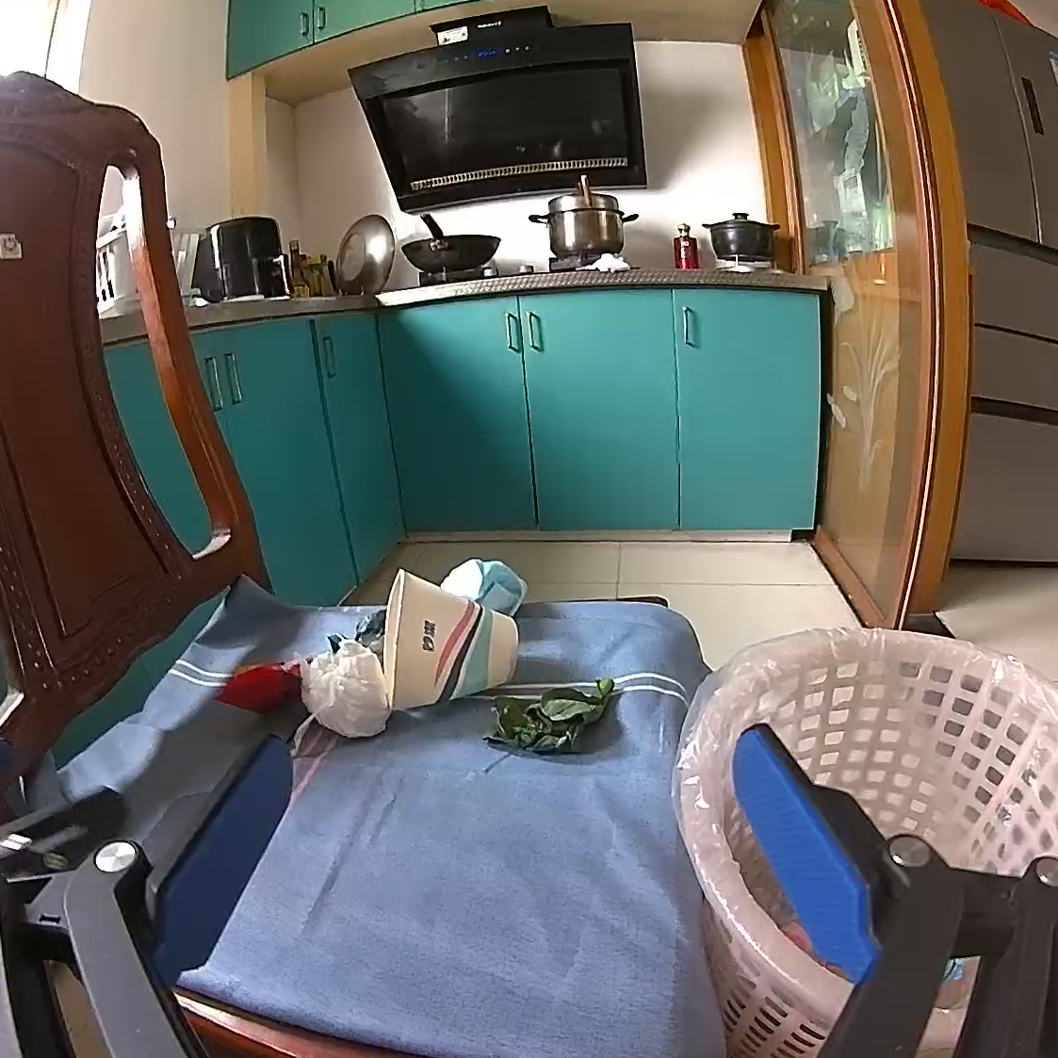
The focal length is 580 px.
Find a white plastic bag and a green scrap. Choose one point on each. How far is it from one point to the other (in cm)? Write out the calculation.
White plastic bag: at (344, 696), depth: about 36.5 cm
Green scrap: at (543, 726), depth: about 34.3 cm
Difference across the image: about 13.0 cm
Depth difference = 36.5 - 34.3 = 2.2 cm
Straight-line distance = sqrt(difference across the image^2 + depth difference^2) = sqrt(13.0^2 + 2.2^2) = 13.2 cm
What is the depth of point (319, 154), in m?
1.698
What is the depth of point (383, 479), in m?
1.636
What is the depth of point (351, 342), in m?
1.407
